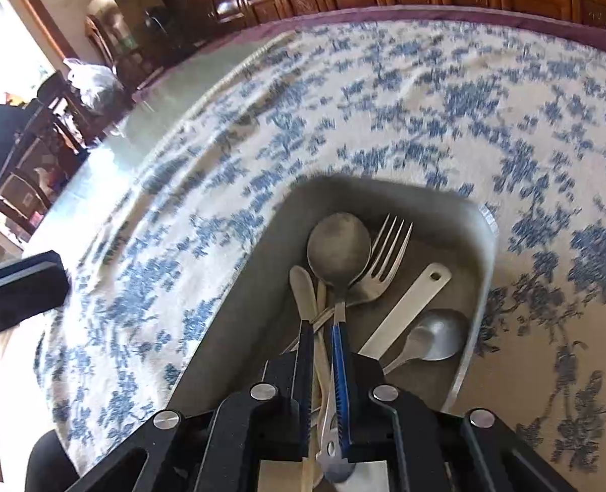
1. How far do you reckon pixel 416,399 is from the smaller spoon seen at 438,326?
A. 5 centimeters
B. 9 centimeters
B
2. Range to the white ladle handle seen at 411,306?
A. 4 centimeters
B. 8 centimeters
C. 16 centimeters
C
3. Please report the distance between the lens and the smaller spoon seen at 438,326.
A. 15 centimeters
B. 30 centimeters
A
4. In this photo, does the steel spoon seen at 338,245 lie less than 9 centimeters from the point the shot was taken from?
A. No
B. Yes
A
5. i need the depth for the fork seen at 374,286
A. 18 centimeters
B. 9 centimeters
A
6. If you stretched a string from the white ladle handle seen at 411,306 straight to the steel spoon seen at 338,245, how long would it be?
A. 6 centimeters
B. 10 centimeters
A
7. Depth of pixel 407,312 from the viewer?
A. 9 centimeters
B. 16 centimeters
B
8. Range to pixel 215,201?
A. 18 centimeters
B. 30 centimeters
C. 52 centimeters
B
